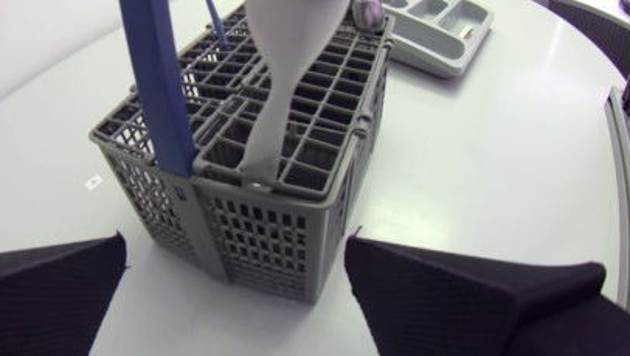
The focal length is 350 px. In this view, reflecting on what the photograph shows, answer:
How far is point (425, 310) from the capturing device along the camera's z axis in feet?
0.23

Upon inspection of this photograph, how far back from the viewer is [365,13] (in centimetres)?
23.7

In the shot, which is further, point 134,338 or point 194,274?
point 194,274

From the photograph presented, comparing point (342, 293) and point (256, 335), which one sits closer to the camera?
point (256, 335)

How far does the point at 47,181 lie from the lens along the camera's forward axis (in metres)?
0.30

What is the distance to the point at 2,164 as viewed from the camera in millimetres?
321

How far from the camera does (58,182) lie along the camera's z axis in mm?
305

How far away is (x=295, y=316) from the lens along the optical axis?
0.23 meters

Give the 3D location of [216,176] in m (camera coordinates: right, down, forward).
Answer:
(-0.045, -0.001, 0.157)

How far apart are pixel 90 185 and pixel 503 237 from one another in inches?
15.48

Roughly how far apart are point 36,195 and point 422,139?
0.42 metres

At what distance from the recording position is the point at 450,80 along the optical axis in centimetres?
43.2

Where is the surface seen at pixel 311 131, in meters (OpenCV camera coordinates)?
(-0.002, -0.023, 0.176)

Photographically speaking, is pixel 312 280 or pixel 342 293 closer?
pixel 312 280

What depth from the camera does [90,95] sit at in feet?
1.37

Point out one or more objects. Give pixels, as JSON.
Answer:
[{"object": "smooth pale utensil", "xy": [280, 42]}]

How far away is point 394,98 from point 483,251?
208mm

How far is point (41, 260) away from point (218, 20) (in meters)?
0.23
